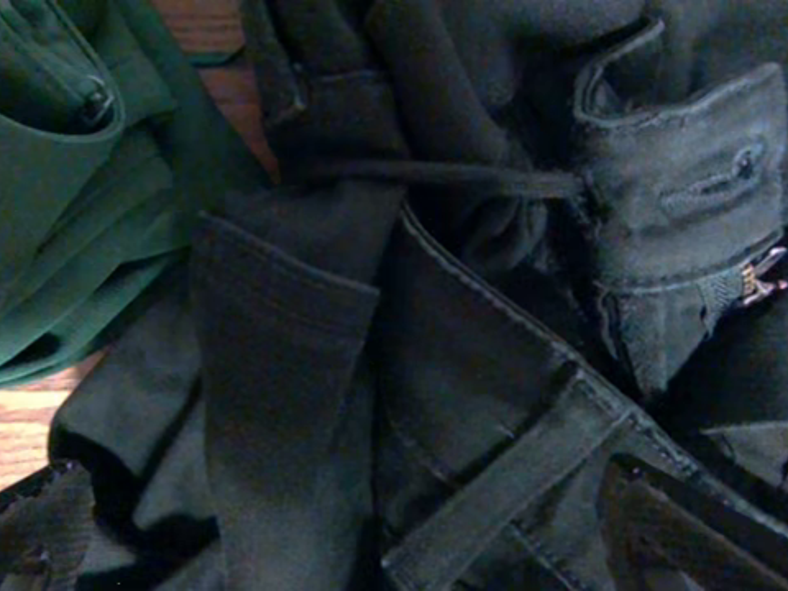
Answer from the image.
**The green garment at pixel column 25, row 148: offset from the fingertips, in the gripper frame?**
left by 0.049 meters, then up by 0.056 meters, then forward by 0.016 meters

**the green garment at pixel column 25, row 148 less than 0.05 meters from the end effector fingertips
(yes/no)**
no

